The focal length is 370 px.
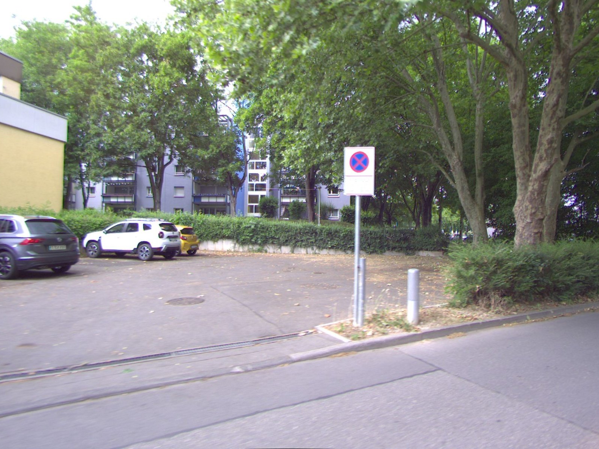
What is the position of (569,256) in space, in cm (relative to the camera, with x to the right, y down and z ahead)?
(547, 61, 754)

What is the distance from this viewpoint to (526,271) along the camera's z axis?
6.73 metres

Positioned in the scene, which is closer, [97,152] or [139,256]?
[139,256]

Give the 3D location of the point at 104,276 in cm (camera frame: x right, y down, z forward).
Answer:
(-530, 137, 992)

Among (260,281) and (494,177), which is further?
(494,177)

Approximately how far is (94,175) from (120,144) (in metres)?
2.97

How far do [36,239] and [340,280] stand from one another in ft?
26.5

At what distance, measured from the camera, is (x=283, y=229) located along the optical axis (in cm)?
2127

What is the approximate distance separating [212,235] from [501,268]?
1826cm

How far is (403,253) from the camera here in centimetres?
1880

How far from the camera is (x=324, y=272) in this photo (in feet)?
36.9

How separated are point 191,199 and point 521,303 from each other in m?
43.3

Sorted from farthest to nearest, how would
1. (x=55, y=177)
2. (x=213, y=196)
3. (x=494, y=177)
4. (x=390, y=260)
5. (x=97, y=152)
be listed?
(x=213, y=196)
(x=97, y=152)
(x=55, y=177)
(x=494, y=177)
(x=390, y=260)

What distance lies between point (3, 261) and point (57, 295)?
344 cm

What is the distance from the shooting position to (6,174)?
16.8 meters

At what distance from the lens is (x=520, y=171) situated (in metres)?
10.5

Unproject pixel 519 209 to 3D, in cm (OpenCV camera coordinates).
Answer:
(602, -40, 1021)

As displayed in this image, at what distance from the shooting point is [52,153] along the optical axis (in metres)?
19.2

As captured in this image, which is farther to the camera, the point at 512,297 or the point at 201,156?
the point at 201,156

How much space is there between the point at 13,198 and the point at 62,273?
9.87 meters

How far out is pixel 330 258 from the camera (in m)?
16.3

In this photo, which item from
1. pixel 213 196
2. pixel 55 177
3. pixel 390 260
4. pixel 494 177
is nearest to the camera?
pixel 390 260

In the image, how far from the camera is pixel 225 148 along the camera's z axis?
2843 cm
